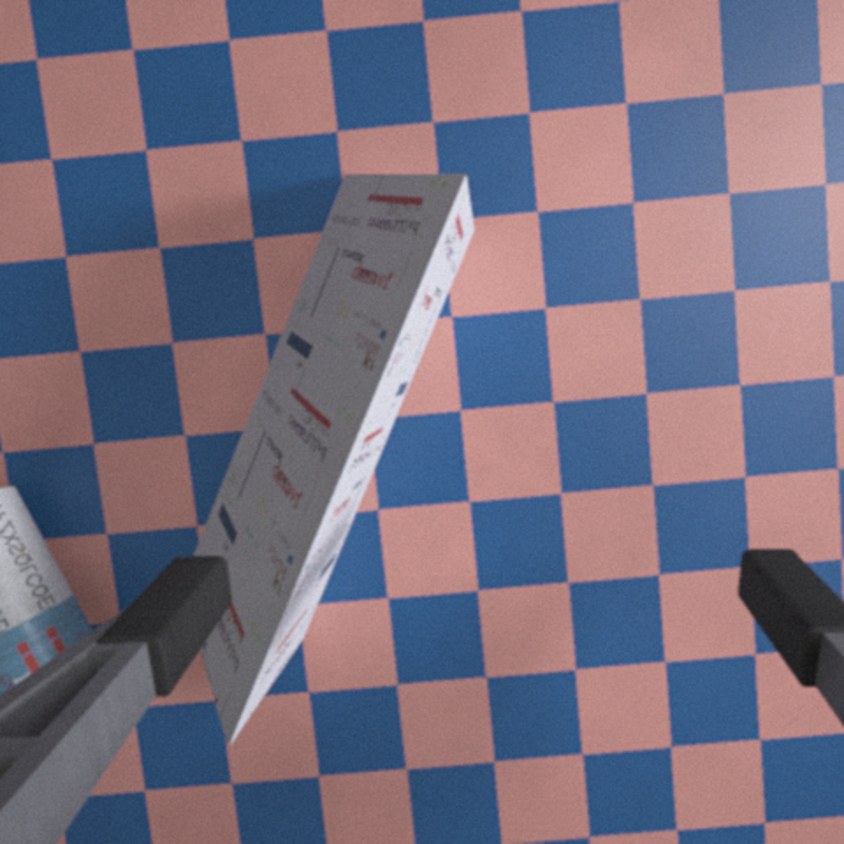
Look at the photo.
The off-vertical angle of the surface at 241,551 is 35 degrees.
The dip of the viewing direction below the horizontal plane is 82 degrees.
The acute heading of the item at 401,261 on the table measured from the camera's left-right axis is 67 degrees.
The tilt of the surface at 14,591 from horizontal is 48 degrees.
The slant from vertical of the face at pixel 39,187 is 90 degrees.
